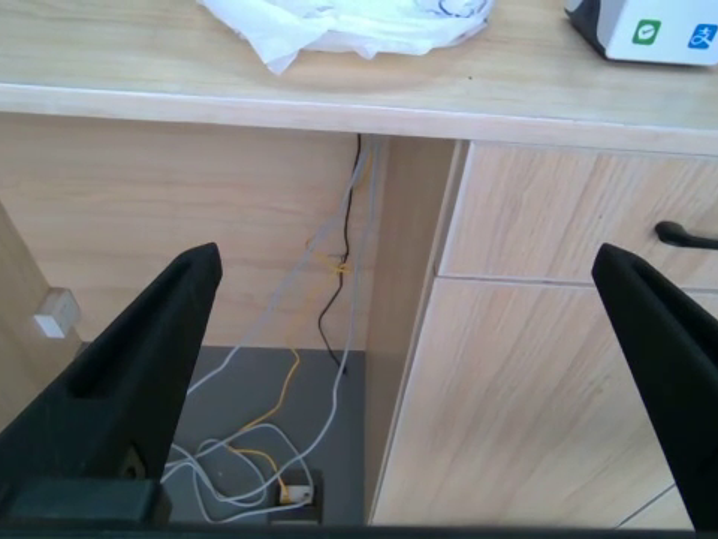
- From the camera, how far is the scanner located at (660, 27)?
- 366 millimeters
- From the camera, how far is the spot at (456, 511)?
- 814 millimeters
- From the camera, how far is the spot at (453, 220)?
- 393 millimeters
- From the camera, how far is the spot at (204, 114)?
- 324 millimeters
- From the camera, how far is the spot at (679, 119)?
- 330 millimeters
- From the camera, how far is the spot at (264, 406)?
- 1160 millimeters
